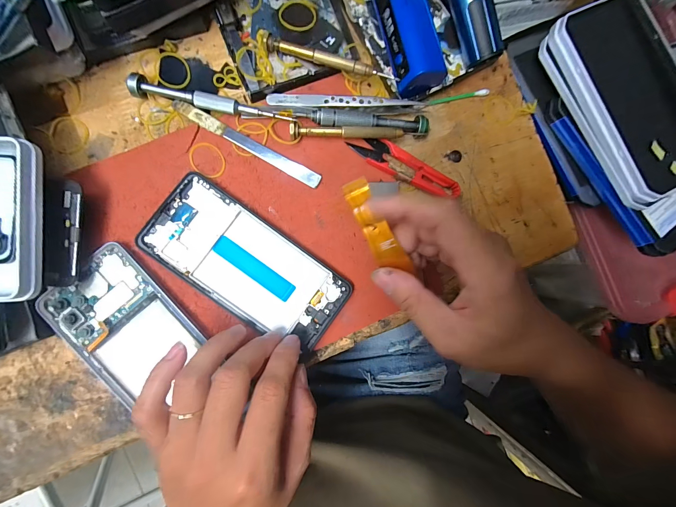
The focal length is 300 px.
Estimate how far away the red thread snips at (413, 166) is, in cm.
25.3
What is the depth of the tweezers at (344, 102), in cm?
24.4
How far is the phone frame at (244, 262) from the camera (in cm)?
23.7
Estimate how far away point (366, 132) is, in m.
0.24
